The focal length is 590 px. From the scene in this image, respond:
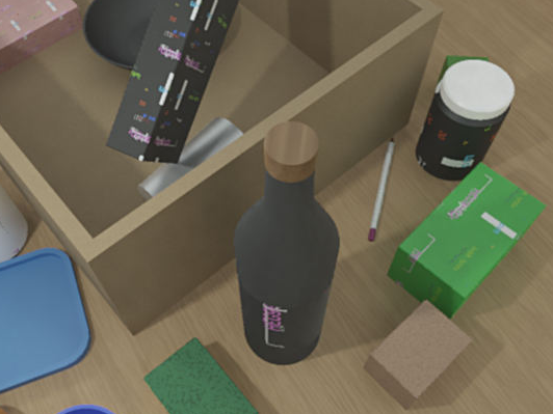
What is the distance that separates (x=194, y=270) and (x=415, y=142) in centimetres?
30.6

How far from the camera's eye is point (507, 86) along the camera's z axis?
58.6cm

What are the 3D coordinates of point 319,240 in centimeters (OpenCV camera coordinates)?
(2.8, 2.2, 39.4)

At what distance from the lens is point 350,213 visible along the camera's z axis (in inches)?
25.72

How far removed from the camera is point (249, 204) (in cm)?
56.2

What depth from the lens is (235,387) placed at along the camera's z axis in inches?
20.46

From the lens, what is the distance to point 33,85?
743 mm

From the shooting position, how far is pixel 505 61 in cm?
77.0

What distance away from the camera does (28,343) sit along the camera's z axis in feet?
1.868

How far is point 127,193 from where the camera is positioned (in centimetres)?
66.1

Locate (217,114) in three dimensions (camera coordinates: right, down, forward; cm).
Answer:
(-7.2, -11.3, 72.0)
